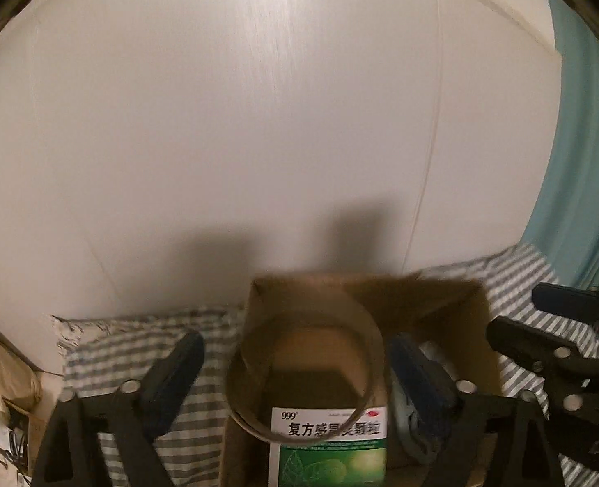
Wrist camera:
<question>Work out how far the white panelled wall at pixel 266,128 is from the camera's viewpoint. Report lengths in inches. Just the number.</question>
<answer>8.6</answer>
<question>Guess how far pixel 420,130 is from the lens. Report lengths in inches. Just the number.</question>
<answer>9.8</answer>
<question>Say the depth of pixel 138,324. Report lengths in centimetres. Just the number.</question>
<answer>27.1</answer>
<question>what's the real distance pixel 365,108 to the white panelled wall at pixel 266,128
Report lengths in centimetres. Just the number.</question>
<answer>10.1</answer>
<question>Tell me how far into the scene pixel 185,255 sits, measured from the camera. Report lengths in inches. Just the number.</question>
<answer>10.8</answer>
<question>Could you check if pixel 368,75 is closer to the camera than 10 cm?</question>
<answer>nope</answer>
